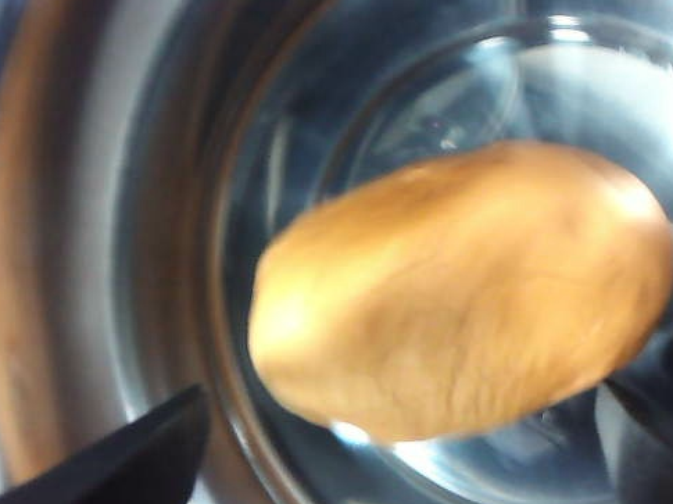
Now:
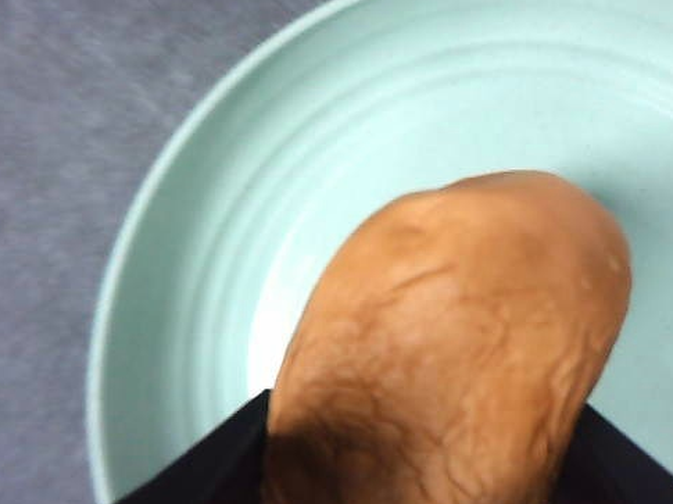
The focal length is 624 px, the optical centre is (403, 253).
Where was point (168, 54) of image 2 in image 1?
out of view
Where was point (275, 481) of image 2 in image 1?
on the gripper
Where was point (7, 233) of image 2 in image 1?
out of view
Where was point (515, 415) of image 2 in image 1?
moved
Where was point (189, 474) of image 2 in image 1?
on the gripper
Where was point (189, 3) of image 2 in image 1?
out of view
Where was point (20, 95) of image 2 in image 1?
out of view
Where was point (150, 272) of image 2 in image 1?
out of view
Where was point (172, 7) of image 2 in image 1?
out of view
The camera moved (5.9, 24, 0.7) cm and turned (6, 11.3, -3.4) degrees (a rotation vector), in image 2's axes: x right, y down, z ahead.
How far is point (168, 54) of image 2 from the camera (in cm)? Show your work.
Same point in image 1: out of view, so can't triangulate
Depth by eye ≈ 18.9 cm
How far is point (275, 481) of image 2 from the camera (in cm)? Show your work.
Same point in image 1: it moves with the camera, so can't triangulate
Depth by eye ≈ 9.0 cm
